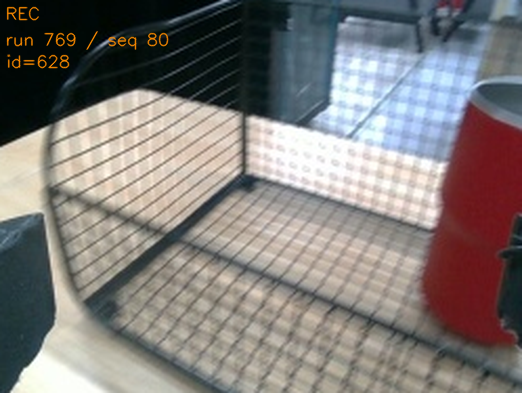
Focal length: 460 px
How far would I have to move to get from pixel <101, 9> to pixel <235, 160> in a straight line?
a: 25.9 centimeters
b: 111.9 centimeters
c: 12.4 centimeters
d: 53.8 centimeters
b
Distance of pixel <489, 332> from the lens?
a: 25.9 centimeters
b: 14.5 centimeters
a
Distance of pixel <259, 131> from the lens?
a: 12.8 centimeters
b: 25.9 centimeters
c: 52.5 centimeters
c
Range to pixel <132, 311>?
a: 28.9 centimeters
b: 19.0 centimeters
a
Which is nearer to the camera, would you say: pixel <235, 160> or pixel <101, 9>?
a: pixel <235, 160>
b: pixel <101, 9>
a
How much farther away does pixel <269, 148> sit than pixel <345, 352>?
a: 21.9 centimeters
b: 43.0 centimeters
a
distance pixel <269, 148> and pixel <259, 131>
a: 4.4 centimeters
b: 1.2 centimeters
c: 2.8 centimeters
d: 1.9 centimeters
a
